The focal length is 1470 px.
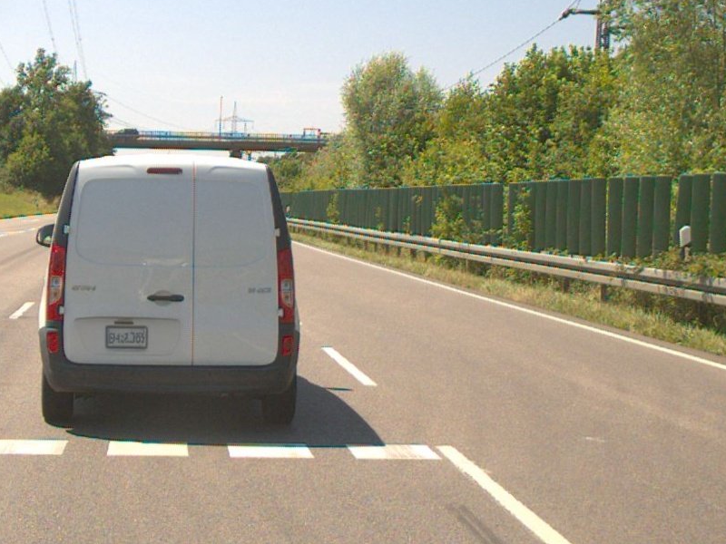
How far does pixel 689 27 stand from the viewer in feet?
86.4

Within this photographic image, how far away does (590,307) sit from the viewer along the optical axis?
21.3 m

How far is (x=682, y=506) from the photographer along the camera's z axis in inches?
308

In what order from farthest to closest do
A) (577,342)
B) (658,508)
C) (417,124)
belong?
(417,124) → (577,342) → (658,508)

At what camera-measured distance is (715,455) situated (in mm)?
9456

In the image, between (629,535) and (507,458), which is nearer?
(629,535)

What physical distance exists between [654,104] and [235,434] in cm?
1963

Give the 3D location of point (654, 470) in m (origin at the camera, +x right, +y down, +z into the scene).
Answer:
(1.69, 1.10, 8.91)

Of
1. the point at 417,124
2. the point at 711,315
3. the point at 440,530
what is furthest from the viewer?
the point at 417,124

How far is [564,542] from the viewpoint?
6855mm

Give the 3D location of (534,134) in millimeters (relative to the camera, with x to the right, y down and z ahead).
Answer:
(4044, -3124, 35354)

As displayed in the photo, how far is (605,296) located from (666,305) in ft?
9.76

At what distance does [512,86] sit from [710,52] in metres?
11.7

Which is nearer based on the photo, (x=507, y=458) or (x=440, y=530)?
(x=440, y=530)

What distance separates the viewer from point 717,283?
1795 centimetres

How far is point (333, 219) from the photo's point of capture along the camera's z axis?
53.1 m

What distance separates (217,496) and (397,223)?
34309 millimetres

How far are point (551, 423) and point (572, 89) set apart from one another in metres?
24.6

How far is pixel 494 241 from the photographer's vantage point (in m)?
30.1

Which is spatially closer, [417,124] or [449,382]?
[449,382]

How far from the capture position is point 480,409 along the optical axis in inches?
435

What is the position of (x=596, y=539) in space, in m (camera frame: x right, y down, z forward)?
(1.06, 1.16, 6.98)

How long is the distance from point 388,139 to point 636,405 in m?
46.6
